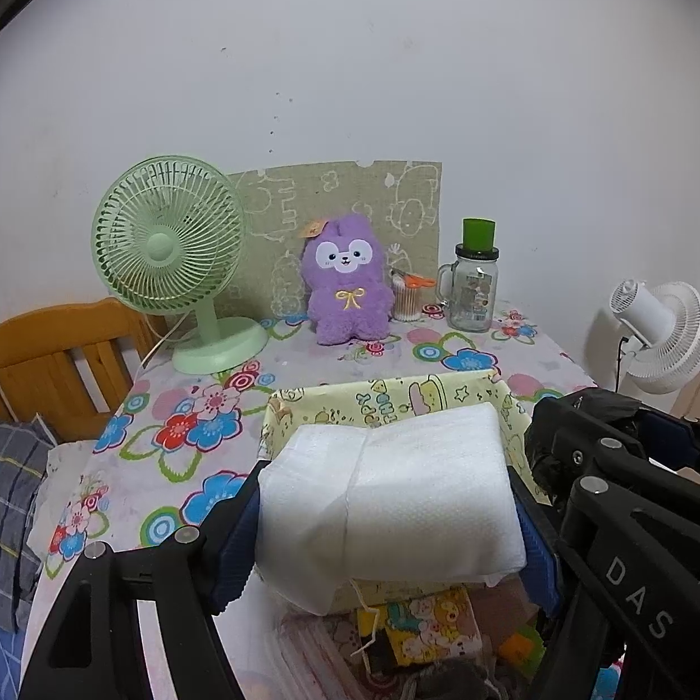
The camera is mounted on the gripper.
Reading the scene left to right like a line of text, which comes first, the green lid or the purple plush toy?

the purple plush toy

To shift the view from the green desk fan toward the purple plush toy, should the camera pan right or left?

right

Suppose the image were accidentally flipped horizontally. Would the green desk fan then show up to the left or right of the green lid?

right

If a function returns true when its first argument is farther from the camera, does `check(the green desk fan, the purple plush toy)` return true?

no

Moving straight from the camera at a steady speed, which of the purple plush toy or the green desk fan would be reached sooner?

the green desk fan

